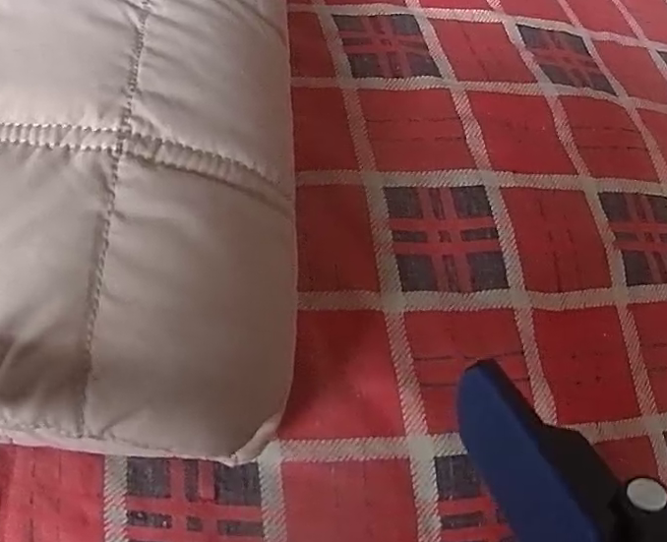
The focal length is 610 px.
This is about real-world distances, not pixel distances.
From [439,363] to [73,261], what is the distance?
102mm

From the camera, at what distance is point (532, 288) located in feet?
0.586

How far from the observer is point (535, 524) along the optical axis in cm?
8.2

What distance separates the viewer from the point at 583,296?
180 mm

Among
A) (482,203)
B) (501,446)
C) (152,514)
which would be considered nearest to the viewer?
(501,446)

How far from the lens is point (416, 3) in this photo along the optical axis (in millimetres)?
238

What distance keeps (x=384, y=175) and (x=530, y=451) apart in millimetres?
121

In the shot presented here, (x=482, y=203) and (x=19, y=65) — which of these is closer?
(x=19, y=65)

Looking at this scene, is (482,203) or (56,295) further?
(482,203)

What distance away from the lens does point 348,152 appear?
0.194 metres

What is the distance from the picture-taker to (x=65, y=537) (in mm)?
127

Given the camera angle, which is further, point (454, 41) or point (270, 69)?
point (454, 41)

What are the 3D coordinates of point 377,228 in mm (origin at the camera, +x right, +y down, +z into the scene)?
(13, -13, 182)

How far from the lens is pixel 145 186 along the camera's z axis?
0.352 ft

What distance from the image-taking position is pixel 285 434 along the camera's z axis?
0.488ft

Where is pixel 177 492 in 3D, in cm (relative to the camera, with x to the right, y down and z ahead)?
(-3.6, 5.5, 13.7)

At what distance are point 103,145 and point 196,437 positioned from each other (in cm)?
5.7

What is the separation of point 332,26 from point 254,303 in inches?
5.96

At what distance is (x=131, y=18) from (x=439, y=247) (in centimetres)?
10.9

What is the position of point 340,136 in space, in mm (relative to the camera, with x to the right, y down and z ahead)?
(3, -44, 198)

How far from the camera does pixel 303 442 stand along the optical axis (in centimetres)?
14.8

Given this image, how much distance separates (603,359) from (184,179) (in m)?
0.134

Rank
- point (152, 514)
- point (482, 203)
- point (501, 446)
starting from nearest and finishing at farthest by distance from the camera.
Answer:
point (501, 446) → point (152, 514) → point (482, 203)
